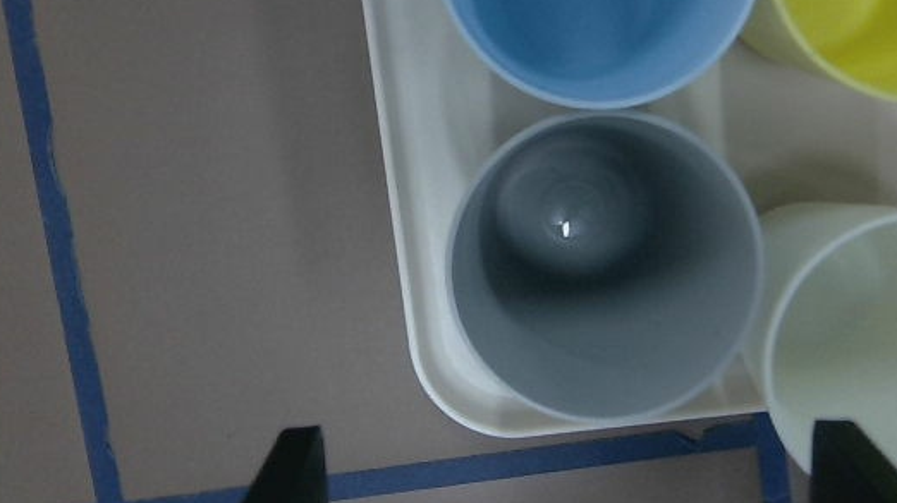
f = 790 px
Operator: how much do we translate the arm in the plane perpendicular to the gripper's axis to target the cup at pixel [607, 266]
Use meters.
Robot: Right: 0.022 metres / up: 0.011 metres
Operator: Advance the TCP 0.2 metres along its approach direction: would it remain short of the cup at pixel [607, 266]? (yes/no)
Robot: No
